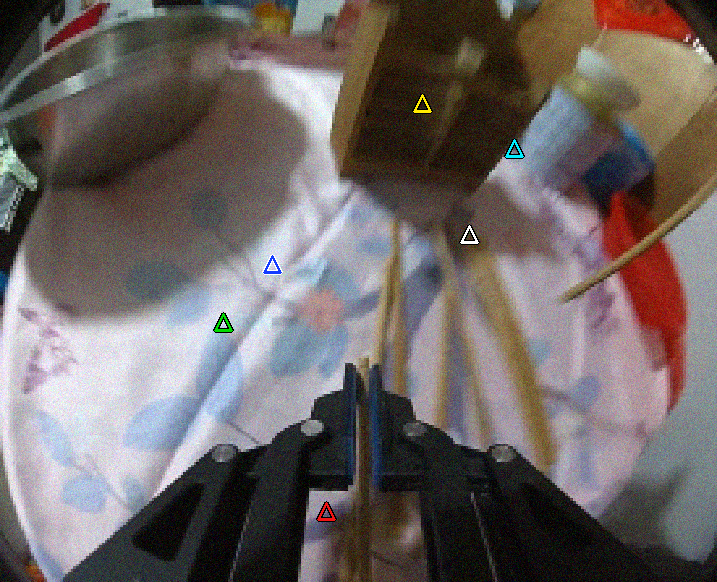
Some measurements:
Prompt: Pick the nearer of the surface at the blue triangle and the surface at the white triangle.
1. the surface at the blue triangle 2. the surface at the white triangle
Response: 1

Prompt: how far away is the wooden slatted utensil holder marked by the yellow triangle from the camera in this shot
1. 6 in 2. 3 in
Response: 1

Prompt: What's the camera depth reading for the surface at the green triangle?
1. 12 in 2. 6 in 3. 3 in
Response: 2

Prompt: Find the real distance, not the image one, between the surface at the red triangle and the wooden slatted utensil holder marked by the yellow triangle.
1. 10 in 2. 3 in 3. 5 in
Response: 1

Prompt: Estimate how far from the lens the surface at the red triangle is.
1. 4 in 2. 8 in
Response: 1

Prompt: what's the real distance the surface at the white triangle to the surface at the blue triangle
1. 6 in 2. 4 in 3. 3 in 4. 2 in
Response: 1

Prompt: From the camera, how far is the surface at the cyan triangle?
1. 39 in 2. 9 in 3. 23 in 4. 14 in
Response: 4

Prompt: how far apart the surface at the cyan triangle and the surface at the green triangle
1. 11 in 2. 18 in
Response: 2

